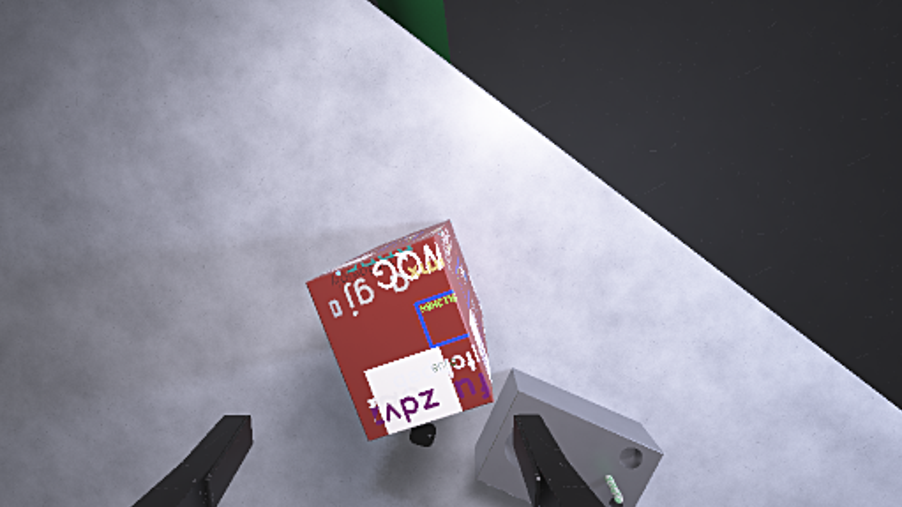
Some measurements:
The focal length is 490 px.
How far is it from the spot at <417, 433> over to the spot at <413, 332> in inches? 11.6
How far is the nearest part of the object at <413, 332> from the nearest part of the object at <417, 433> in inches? 3.9
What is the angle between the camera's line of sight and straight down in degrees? 6
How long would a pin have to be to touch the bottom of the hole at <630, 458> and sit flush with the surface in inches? 0.7
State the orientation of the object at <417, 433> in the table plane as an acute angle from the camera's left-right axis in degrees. 15
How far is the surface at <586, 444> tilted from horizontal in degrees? 0
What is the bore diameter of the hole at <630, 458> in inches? 0.8
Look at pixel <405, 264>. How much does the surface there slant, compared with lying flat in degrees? 0
